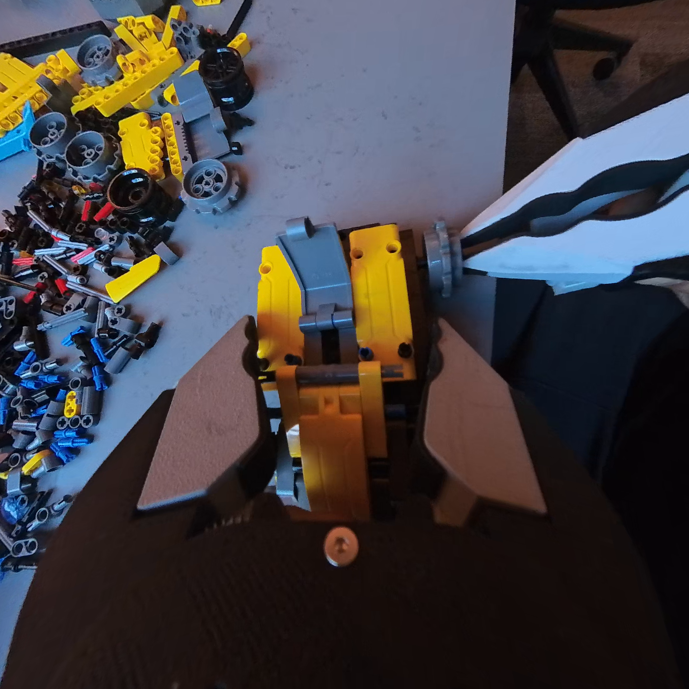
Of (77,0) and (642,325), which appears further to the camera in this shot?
(77,0)

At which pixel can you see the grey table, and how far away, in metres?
(373, 112), 0.196 metres

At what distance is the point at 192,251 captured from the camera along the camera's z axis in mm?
189

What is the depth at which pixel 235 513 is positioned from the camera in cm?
6.9

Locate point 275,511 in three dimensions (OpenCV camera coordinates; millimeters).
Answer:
(-14, 33, 58)

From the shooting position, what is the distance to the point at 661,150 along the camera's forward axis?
112 millimetres

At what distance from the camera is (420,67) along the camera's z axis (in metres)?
0.20

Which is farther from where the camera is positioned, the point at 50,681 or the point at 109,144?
the point at 109,144

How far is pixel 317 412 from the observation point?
110mm

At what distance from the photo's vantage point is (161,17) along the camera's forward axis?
241 mm

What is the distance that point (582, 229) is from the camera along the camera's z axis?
11.8cm

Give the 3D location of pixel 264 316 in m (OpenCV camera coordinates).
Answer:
(-0.037, -0.013, 0.135)

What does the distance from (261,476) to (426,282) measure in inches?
5.18

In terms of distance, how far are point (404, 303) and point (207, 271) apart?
13.1 centimetres

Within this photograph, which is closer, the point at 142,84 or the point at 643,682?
the point at 643,682

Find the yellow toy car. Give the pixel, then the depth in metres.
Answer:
[335,317], 0.123 metres

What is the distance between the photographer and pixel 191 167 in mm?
185

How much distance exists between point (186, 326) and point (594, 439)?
0.987ft

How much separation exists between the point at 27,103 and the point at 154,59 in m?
0.09
